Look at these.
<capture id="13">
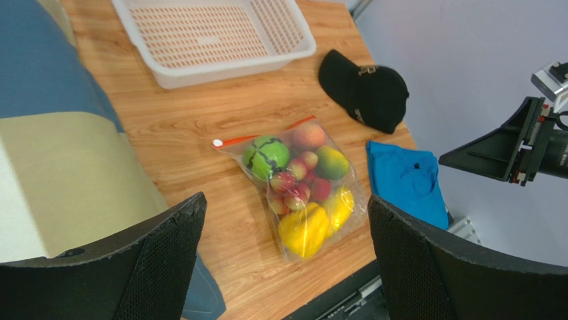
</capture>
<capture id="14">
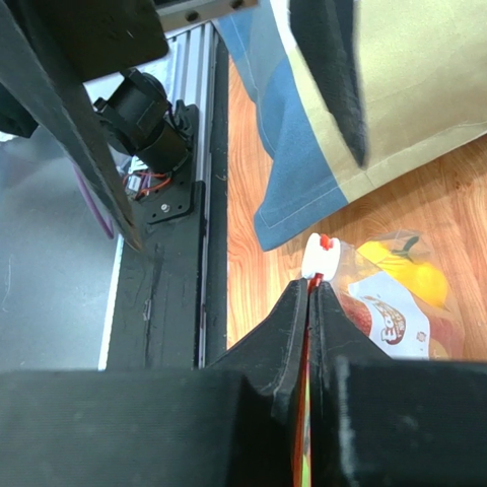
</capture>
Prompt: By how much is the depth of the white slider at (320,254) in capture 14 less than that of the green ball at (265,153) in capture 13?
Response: 0.331 m

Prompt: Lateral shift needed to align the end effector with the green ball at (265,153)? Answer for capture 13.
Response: 0.039 m to the left

